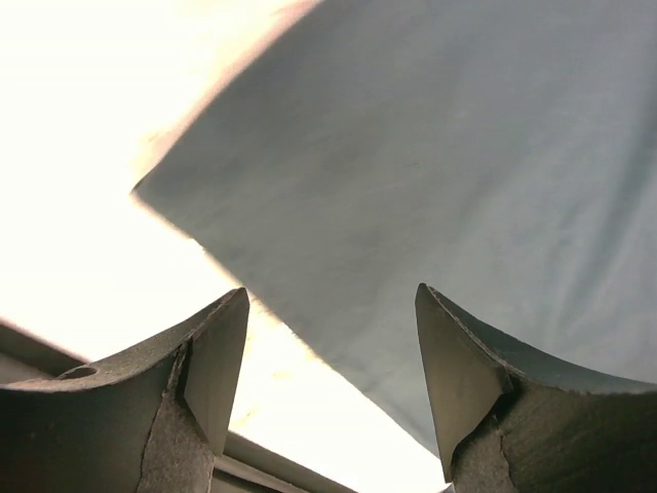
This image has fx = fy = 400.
- depth to the spot at x=592, y=212 (inches): 10
- range to the spot at x=219, y=375 (inches): 4
- more distant: the spot at x=172, y=174 or the spot at x=440, y=363: spot at x=172, y=174
- the spot at x=592, y=212 distance from the spot at x=316, y=178 (inches): 8
- the spot at x=383, y=97 camera depth (inches): 7
- distance camera to the spot at x=148, y=405 (inches): 3
- depth of the spot at x=316, y=178 (inches): 7
